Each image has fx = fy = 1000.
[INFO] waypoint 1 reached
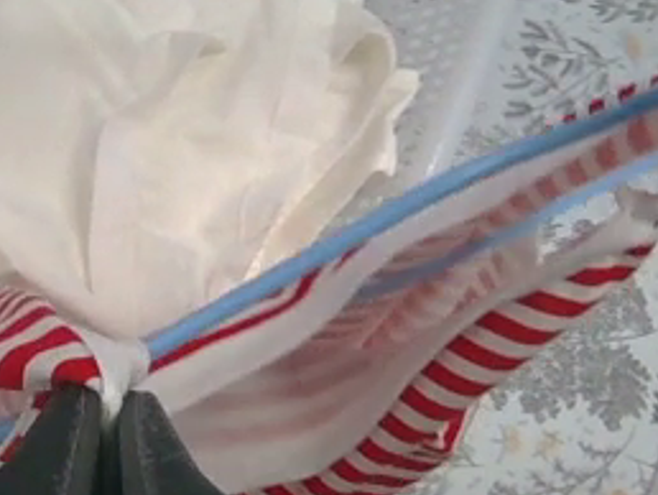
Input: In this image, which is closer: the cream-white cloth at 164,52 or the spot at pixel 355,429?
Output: spot at pixel 355,429
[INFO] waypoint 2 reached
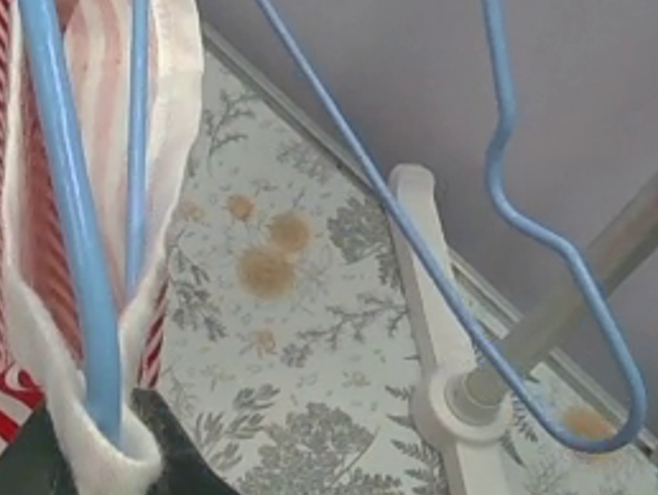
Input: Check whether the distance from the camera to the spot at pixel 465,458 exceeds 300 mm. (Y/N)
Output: Y.
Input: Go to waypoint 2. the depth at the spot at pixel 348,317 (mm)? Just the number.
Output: 694
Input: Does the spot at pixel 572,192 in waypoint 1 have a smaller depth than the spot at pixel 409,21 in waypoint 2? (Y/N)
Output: Y.
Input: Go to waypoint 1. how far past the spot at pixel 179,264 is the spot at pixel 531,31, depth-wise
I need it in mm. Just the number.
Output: 248
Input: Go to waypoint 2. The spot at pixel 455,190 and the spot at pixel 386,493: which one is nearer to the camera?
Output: spot at pixel 386,493
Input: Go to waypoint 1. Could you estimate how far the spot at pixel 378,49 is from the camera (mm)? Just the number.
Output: 498
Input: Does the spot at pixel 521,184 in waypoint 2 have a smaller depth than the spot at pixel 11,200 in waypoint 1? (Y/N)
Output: N.
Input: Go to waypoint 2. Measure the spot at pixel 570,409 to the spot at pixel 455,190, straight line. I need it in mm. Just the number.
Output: 176
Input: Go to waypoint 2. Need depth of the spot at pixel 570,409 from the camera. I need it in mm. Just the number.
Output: 721
